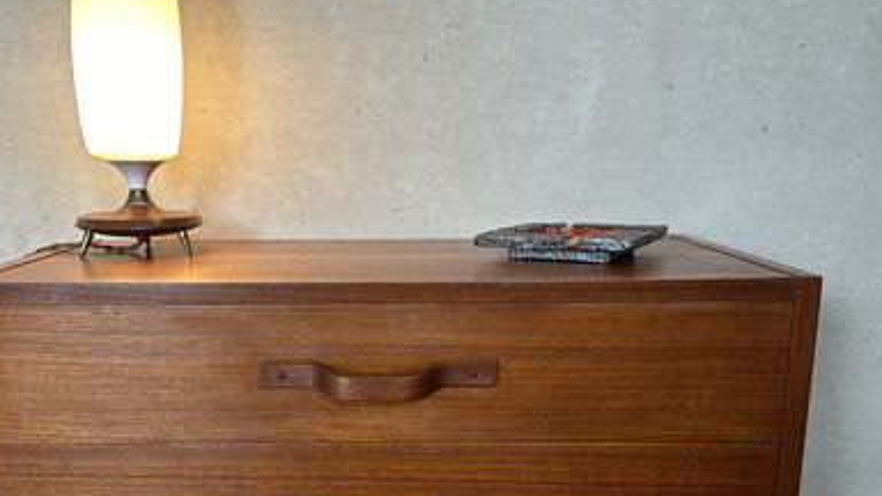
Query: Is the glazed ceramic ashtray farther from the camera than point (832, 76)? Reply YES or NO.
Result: NO
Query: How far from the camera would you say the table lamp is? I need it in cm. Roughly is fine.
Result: 110 cm
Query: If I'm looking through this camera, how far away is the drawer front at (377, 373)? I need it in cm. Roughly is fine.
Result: 96 cm
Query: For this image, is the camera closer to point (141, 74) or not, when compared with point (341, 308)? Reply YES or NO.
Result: NO
